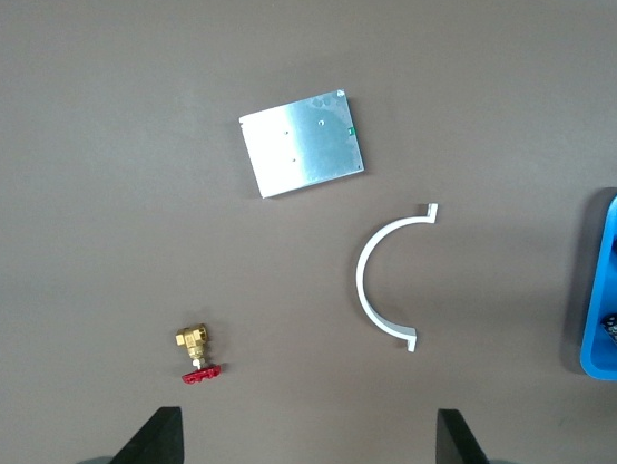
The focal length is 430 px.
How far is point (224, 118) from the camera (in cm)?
54.8
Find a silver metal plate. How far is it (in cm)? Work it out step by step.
Pixel: (304, 158)
Edges: (250, 159), (355, 129)
Size in the image = sqrt((355 - 250)**2 + (159 - 129)**2) = 109 px
Physical size ~ 13.2 cm
Depth = focal length * physical size / size in the image = 430 * 13.2 / 109 = 52.1 cm
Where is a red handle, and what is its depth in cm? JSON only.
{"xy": [203, 375], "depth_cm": 58.1}
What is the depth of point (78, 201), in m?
0.565
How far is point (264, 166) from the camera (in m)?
0.524
